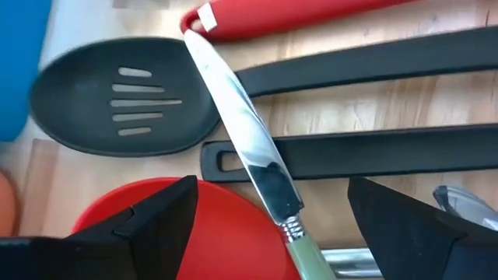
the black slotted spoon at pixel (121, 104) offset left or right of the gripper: Left 7.7 cm.
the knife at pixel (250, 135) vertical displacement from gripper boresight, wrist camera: Up 2.2 cm.
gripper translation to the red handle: Left 1.1 cm, up 6.9 cm, forward 2.9 cm.
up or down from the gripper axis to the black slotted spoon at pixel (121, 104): Up.
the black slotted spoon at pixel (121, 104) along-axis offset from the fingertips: 3.1 cm.
